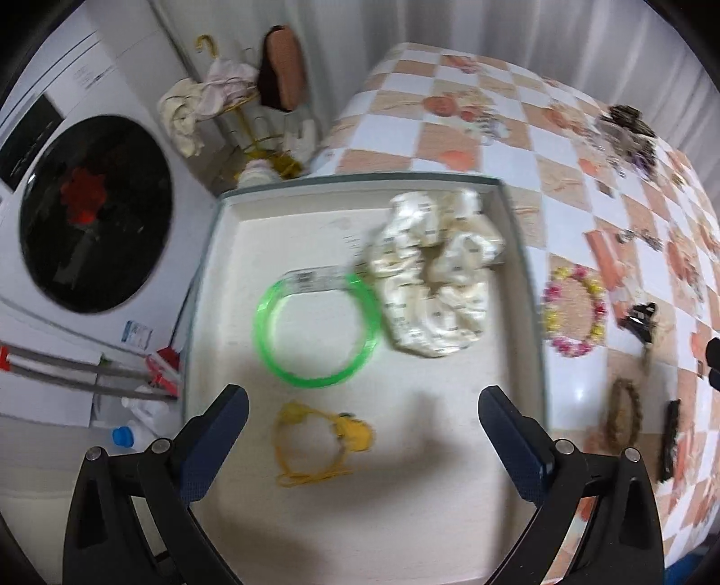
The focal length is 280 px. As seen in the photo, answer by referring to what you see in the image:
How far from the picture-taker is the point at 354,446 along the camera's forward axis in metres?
0.145

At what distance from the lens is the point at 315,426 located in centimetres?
15.5

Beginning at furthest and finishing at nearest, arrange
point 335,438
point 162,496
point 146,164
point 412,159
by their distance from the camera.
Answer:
1. point 146,164
2. point 412,159
3. point 335,438
4. point 162,496

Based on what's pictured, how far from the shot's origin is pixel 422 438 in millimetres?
149

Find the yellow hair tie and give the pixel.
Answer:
(322, 443)

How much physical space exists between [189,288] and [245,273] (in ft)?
2.738

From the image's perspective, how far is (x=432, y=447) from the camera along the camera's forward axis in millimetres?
147

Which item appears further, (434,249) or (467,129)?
(467,129)

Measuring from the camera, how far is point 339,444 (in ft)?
0.493

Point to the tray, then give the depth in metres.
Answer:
(205,288), 0.169 metres

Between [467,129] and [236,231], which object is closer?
[236,231]

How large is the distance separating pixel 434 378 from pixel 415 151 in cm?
19.9

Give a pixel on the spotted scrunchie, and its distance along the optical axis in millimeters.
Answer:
[434, 275], 155 millimeters

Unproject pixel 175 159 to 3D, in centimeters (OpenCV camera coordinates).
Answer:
(-55.0, -43.3, 59.0)

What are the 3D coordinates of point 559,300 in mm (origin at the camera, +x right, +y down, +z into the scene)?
(148, -5, 172)

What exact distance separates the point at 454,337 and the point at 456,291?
27mm

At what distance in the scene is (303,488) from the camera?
14.4 cm

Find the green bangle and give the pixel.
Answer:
(317,331)

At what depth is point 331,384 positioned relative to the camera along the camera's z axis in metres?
0.154

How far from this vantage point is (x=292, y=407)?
154 millimetres

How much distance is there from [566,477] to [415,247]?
0.464 feet
